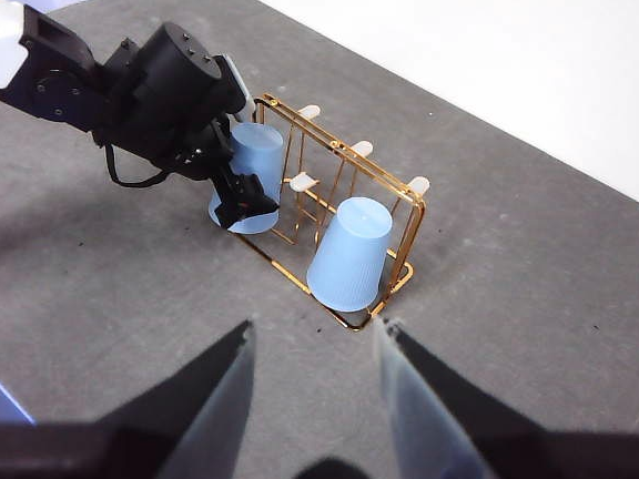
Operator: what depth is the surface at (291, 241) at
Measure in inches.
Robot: I'd estimate 25.1 in.
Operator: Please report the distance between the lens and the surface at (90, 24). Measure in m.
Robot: 0.873 m from the camera.
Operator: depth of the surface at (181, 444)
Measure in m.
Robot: Roughly 0.076 m.
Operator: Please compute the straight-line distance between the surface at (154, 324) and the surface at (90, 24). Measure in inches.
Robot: Approximately 24.1 in.
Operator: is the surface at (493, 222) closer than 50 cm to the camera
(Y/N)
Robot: N
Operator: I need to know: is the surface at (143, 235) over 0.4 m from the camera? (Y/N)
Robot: Y
